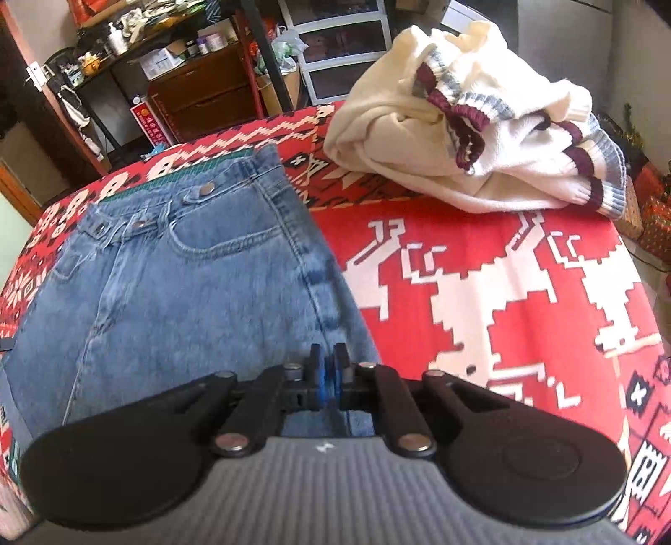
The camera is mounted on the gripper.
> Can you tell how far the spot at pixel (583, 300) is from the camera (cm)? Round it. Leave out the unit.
15
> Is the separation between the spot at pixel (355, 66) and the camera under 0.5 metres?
No.
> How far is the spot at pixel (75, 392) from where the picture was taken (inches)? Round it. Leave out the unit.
8
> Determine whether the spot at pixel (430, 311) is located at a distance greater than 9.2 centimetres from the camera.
Yes.
